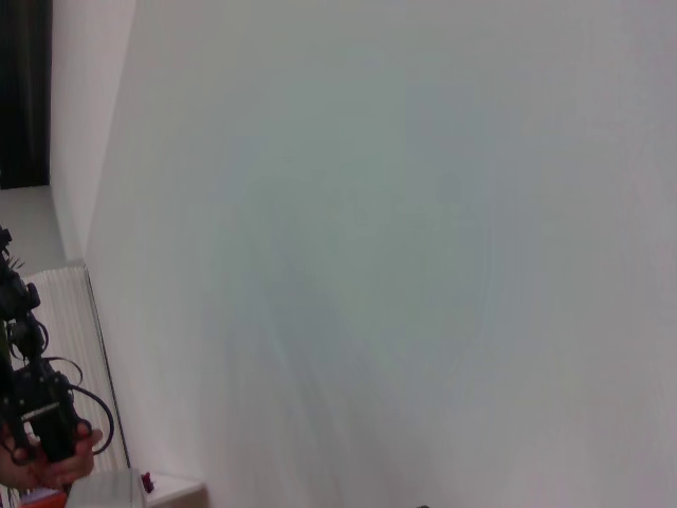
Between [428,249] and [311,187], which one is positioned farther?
[311,187]

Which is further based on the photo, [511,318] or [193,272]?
[193,272]

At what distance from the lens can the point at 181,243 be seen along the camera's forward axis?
4.544 ft

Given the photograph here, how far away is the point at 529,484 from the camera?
0.58m

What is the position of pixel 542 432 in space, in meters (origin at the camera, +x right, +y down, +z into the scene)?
(0.171, 0.154, 0.563)

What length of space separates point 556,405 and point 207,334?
2.962 ft

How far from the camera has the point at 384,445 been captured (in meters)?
0.79

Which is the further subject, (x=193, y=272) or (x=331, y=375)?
(x=193, y=272)

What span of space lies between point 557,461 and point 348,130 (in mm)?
421

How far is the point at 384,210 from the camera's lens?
0.71 metres

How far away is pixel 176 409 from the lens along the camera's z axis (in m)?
1.64

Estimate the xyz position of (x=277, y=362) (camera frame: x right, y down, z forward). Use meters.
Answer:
(-0.110, 0.172, 1.031)

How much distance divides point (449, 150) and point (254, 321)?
58.1cm

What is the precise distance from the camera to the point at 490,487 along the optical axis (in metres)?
0.63

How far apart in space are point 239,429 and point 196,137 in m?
0.56

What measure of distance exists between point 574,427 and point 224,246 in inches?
30.22

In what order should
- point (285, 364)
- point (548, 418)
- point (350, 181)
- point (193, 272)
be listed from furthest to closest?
point (193, 272) → point (285, 364) → point (350, 181) → point (548, 418)

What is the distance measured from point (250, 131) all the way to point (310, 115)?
0.648ft

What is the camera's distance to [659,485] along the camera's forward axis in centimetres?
47.5

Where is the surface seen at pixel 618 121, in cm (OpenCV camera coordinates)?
(19.5, -9.7, 46.3)

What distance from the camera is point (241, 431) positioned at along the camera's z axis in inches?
48.33

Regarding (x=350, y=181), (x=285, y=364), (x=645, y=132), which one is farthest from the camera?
(x=285, y=364)

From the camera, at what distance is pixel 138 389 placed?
199.7 cm
